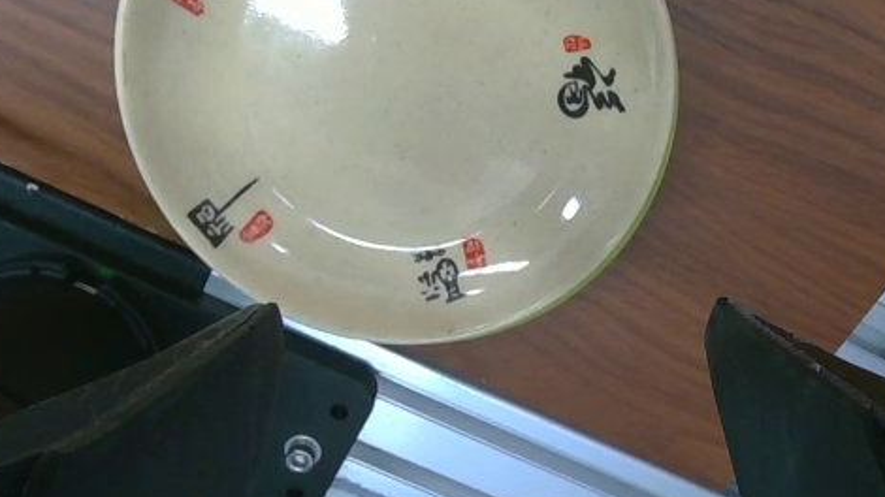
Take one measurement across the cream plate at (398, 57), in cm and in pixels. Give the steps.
True size ≈ 14.8 cm
Opposite edges: (115, 65), (675, 65)
Size in pixels = 675 - 115 = 560 px
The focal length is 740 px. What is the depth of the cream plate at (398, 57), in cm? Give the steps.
Distance from the camera = focal length · true size / size in pixels = 740 · 14.8 / 560 = 19.6 cm
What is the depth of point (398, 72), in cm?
21.3
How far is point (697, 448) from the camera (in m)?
0.274
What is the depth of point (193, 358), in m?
0.110
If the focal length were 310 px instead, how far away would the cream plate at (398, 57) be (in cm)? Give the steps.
Distance from the camera = focal length · true size / size in pixels = 310 · 14.8 / 560 = 8.2 cm
